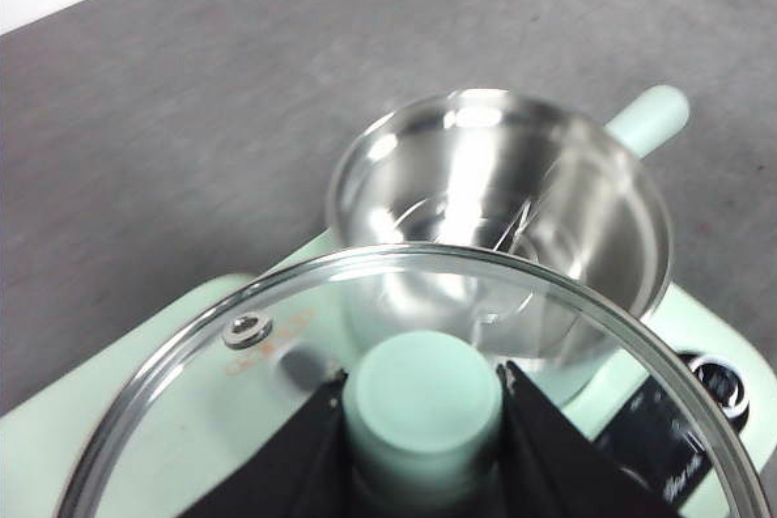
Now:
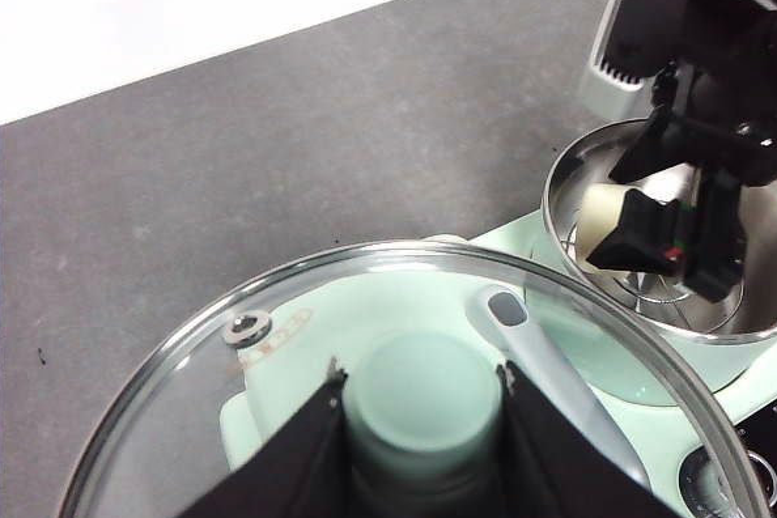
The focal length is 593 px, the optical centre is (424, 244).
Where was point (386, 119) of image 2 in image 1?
[152, 125]
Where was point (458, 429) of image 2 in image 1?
moved
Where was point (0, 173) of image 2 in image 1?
out of view
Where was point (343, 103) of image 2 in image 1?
[92, 113]
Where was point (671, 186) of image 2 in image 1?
[485, 169]
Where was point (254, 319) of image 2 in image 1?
moved
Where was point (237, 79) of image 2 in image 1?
out of view
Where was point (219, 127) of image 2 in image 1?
out of view
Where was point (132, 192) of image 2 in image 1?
out of view
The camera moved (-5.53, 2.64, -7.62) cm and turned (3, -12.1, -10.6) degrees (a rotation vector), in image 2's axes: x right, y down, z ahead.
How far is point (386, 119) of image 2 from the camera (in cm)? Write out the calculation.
Same point in image 1: (152, 125)
Lens distortion: small
Corrected for the turn = (152, 125) rotated by (-3, 12.1, 10.6) degrees = (315, 130)
Shift in x = 315 - 386 = -71 px
Pixels from centre = 315 - 424 = -109 px
Depth = (focal length · move right - pixels from centre · move ahead) / shift = (593 · (-5.53) - (-109) · (-7.62)) / (-71) = (-3279.29 - 830.58) / (-71) = -4109.87 / (-71) = 57.9 cm
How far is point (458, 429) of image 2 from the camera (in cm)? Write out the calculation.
Same point in image 1: it moved, so can't triangulate
Estimated depth ≈ 9.3 cm
